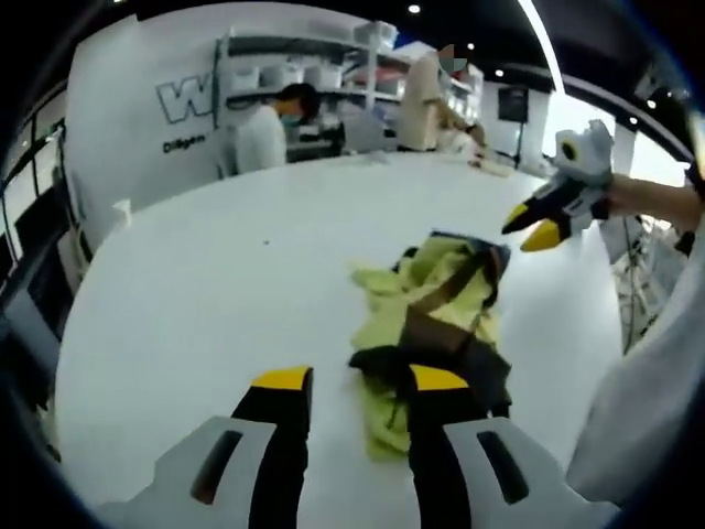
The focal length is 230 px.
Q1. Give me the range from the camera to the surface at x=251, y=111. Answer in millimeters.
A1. It's roughly 1803 millimeters from the lens.

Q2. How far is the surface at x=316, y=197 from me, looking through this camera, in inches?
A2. Estimated at 23.0 inches.

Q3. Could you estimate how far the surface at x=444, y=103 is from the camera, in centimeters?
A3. It's roughly 113.4 centimeters from the lens.

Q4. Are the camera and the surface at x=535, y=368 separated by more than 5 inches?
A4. yes

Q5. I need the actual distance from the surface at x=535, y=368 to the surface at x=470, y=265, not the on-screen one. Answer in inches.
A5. Roughly 6.1 inches.

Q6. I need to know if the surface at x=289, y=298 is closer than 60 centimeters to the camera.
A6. yes

